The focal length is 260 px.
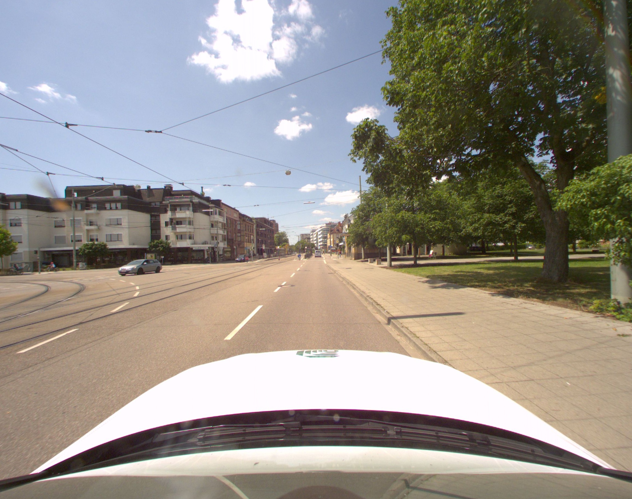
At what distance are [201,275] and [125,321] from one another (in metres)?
15.1

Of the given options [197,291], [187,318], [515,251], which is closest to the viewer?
[187,318]

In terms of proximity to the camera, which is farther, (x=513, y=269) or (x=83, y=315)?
(x=513, y=269)

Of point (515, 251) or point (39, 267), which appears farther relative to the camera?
point (39, 267)

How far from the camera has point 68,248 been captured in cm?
4321

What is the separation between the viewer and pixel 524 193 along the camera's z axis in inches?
768

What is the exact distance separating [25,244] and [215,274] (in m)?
44.6

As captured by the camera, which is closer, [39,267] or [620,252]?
[620,252]

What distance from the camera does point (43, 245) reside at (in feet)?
146

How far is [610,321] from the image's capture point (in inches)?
162

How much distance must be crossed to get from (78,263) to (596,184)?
52.7 metres

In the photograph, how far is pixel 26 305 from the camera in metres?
9.53

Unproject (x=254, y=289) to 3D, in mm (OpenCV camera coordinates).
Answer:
(-2600, 1689, 10998)

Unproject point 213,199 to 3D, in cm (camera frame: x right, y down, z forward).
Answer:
(-2494, -1196, 6316)

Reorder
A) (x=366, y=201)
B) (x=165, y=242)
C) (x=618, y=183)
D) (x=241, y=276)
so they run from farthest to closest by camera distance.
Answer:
(x=165, y=242), (x=366, y=201), (x=241, y=276), (x=618, y=183)

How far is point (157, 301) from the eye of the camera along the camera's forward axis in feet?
29.9

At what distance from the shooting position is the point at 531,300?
5933 mm

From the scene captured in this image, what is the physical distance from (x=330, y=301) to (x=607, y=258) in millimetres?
5882

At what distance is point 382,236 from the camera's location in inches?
930

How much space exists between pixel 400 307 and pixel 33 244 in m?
61.3

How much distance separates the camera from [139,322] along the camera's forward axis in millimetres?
6150

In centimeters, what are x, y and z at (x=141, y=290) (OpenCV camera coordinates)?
(-845, 198, 1249)

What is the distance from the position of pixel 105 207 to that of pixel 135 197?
671 cm
